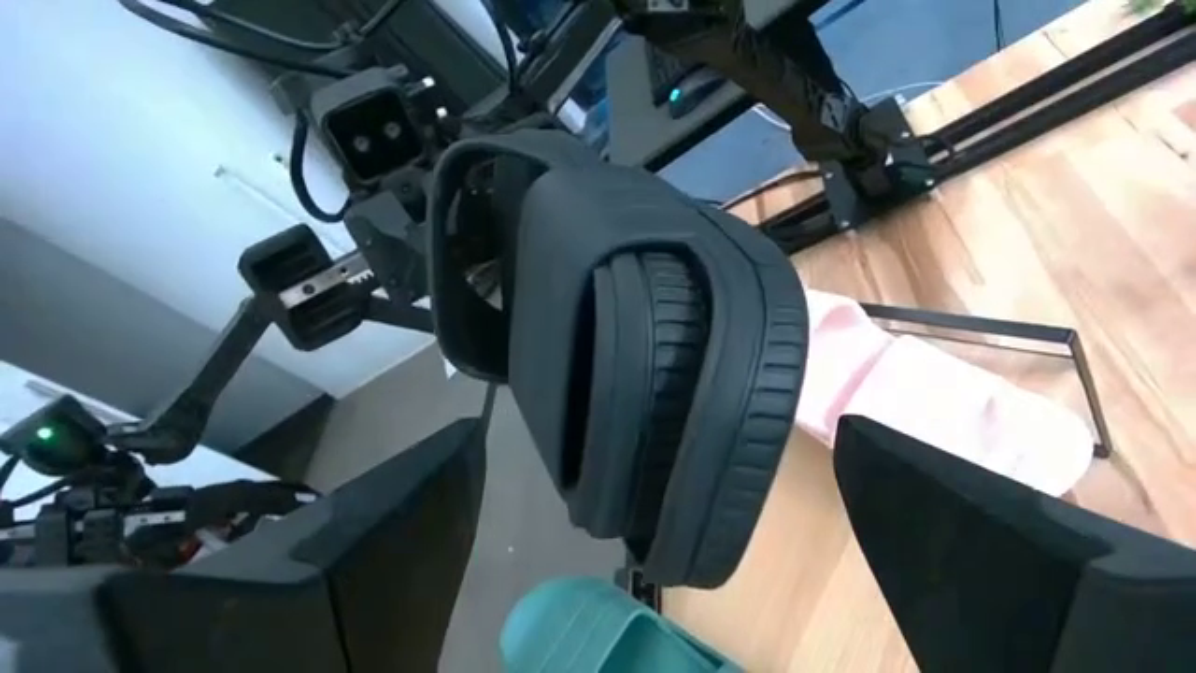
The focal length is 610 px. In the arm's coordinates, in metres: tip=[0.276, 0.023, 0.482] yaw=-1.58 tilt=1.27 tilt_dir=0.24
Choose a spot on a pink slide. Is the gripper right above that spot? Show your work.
Pink slide: at (882, 376)
Where the gripper would land: (725, 490)
Offset right in the image: about 0.009 m
Offset up in the image: about 0.218 m
Image right, in the arm's axes = (cos(yaw), sin(yaw)) = (cos(-1.58), sin(-1.58)) = (-0.009, -1.000)
Image up, in the arm's axes = (-sin(yaw), cos(yaw)) = (1.000, -0.009)
Move = offset right * image right + offset up * image up = 0.009 * (-0.009, -1.000) + 0.218 * (1.000, -0.009) = (0.218, -0.011) m
New position = tip + move = (0.276, 0.023) + (0.218, -0.011) = (0.494, 0.012) m
Distance to move = sqrt(0.218^2 + (-0.011)^2) = 0.218 m
Lined up (within 0.02 m)? 0.218 >= 0.02, so no
